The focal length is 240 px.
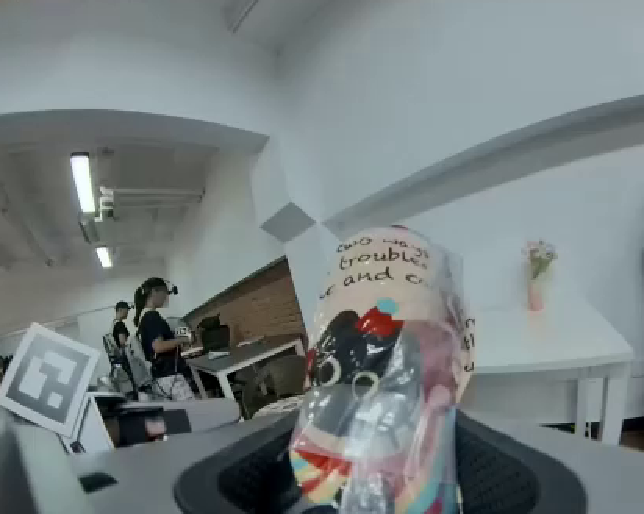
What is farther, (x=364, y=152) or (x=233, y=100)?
(x=233, y=100)

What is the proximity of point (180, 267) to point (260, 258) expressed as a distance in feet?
11.60

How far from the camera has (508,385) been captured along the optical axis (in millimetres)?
818

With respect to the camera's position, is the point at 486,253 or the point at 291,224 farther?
the point at 291,224

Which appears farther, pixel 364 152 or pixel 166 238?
pixel 166 238

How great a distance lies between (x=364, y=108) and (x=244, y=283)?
7.303 feet

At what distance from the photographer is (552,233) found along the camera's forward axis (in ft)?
2.33

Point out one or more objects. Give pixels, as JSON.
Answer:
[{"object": "umbrella", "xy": [380, 444]}]

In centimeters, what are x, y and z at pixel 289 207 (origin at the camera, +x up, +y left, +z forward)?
(30.3, 19.6, 145.7)

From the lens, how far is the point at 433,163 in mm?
956

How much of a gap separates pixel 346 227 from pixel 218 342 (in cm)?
233.3

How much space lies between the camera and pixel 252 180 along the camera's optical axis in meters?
1.75

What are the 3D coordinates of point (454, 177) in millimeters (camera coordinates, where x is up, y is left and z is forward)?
(414, -625, 1030)

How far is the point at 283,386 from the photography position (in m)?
1.52

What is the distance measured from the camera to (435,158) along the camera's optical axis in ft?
3.11

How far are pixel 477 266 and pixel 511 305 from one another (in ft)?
0.82

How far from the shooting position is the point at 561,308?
23.28 inches

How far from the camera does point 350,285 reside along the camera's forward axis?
10.1 cm
